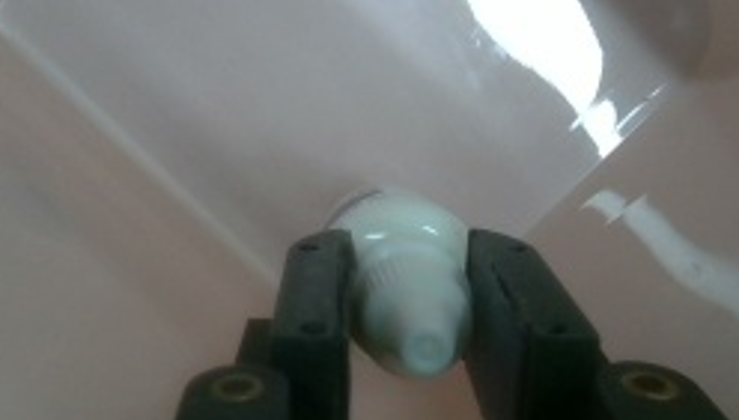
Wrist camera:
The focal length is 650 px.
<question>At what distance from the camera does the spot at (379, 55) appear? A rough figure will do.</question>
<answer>18 centimetres</answer>
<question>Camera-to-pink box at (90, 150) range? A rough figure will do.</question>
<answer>18 centimetres</answer>
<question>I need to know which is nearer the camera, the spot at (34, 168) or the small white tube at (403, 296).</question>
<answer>the small white tube at (403, 296)</answer>
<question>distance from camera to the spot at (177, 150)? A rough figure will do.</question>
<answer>18 centimetres</answer>
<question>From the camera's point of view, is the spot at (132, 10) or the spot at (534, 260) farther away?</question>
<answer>the spot at (132, 10)</answer>
